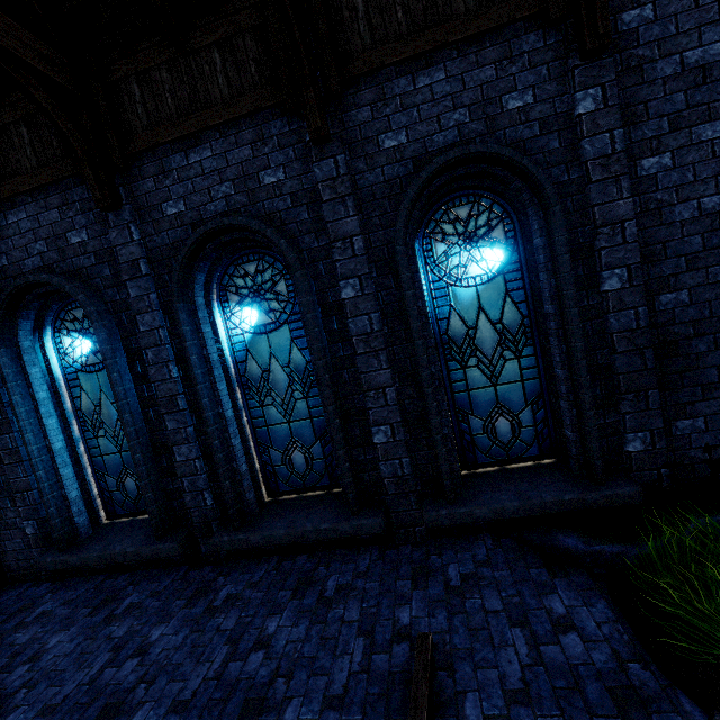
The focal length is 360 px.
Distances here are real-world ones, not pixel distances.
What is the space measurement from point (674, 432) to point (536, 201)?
10.4 ft

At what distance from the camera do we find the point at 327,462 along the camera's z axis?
5.42 metres

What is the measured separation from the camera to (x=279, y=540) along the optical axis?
4844 mm

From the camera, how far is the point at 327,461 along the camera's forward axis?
17.8 ft

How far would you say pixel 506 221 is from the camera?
15.1 ft

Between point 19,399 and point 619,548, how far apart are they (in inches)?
318

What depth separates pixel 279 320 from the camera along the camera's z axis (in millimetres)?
5230

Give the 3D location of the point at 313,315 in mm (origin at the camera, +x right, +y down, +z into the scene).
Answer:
(-583, -555, 4496)

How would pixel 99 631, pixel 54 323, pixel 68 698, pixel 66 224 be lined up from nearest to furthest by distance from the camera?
1. pixel 68 698
2. pixel 99 631
3. pixel 66 224
4. pixel 54 323

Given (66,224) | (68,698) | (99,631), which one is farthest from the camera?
(66,224)

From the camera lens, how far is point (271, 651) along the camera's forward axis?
3693mm

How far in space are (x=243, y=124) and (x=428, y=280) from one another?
3070mm

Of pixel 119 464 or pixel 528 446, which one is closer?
pixel 528 446

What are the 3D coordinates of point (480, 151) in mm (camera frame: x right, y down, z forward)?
(1319, -2277, 3928)

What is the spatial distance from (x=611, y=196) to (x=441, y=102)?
2184mm

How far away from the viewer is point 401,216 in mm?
4145

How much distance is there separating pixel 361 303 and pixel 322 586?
357 cm

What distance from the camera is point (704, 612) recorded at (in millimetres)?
2877

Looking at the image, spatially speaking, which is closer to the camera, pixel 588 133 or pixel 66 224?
pixel 588 133

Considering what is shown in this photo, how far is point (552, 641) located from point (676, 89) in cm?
563

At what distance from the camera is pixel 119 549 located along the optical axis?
17.4 feet

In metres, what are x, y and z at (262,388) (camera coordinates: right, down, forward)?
(-1.46, 0.43, 5.42)

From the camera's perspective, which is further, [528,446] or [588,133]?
[528,446]
